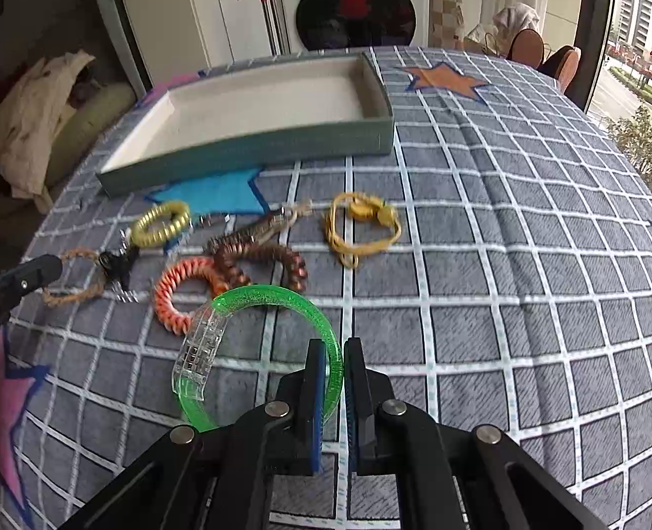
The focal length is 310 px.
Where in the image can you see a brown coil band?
[265,254]

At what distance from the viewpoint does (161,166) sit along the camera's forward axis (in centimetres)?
23.8

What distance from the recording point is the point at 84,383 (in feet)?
0.49

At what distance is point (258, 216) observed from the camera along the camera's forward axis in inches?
8.54

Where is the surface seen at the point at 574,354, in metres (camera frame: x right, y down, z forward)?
(0.145, 0.052, 0.131)

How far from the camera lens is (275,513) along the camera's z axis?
0.11 m

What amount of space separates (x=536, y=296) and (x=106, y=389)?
27.5cm

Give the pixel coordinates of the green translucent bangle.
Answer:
(265, 297)

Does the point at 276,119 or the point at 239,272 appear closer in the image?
the point at 239,272

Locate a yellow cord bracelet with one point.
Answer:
(363, 226)

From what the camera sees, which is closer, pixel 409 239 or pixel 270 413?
pixel 270 413

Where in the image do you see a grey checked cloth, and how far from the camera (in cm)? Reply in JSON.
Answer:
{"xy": [490, 255], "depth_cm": 17.6}

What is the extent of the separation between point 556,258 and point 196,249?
25.3 cm

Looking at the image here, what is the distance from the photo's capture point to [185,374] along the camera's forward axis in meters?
0.12

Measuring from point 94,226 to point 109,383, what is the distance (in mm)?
173

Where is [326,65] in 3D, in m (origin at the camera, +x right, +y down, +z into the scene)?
(-0.001, -0.265, 0.348)

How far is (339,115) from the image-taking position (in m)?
0.29

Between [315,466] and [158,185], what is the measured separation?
0.918ft

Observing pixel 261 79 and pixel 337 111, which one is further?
pixel 261 79

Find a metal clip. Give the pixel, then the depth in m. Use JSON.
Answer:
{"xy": [259, 229], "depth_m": 0.197}

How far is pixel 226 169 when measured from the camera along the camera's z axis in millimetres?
250

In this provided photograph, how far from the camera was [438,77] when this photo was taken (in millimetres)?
349
